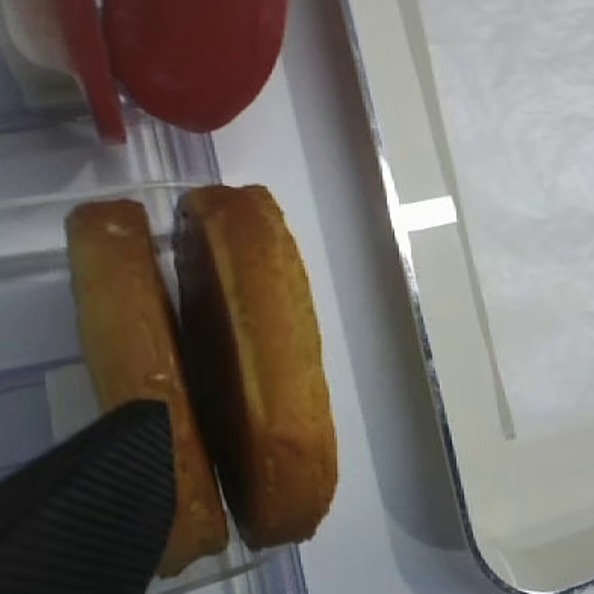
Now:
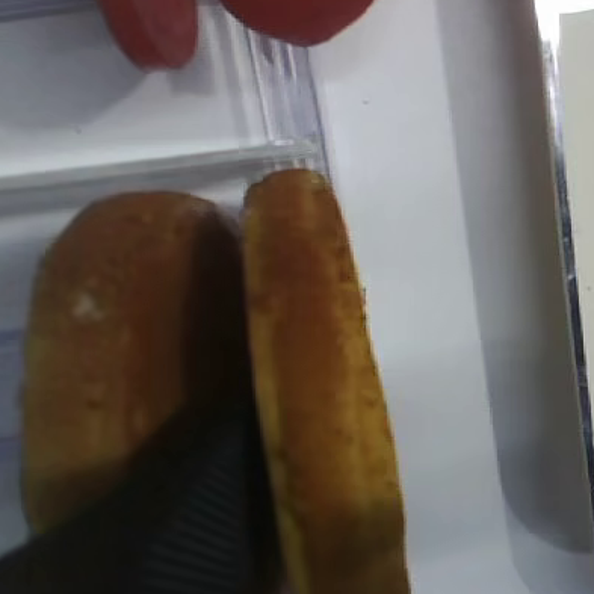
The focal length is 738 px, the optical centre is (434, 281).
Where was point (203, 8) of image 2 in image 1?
[122, 129]
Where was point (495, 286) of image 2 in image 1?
[356, 323]
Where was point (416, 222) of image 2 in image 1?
hidden
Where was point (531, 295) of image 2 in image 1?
[385, 328]
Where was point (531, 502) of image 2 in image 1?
[403, 504]
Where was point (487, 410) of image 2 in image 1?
[360, 425]
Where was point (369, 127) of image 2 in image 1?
hidden
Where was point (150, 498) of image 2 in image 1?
on the gripper
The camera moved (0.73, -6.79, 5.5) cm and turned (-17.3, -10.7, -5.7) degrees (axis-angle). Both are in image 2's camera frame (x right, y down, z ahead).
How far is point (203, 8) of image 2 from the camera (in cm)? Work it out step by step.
In image 1: (122, 129)
Lens distortion: small
Without the rotation = (122, 129) rotated by (17.3, 10.7, 5.7) degrees = (277, -136)
Parallax in y = -136 − 8 = -144 px
Pixels from centre = -136 − 281 = -417 px
Depth = (focal length × move down − pixels from centre × move ahead) / parallax = (738 × (-6.79) − (-417) × 5.5) / (-144) = (-5011.02 − (-2293.5)) / (-144) = -2717.52 / (-144) = 18.9 cm
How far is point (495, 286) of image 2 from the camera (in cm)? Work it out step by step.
In image 1: (356, 323)
Lens distortion: small
Without the rotation = (356, 323) rotated by (17.3, 10.7, 5.7) degrees = (502, 95)
Parallax in y = 95 − 286 = -191 px
Pixels from centre = 95 − 281 = -186 px
Depth = (focal length × move down − pixels from centre × move ahead) / parallax = (738 × (-6.79) − (-186) × 5.5) / (-191) = (-5011.02 − (-1023)) / (-191) = -3988.02 / (-191) = 20.9 cm
